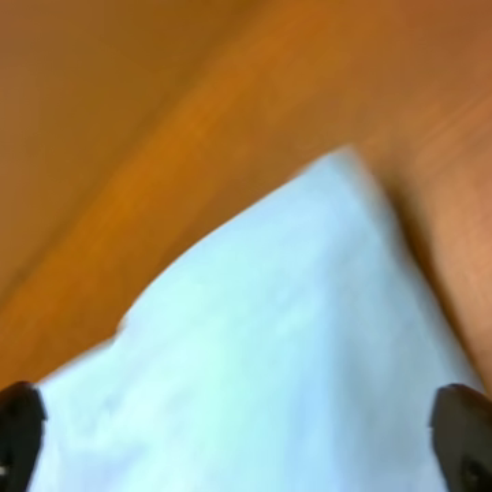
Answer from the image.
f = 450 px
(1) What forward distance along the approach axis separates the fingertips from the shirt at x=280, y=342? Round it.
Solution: 15 cm.
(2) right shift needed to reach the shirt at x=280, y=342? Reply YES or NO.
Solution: YES.
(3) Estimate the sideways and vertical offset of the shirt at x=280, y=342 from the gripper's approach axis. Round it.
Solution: 3 cm to the right, 10 cm down.
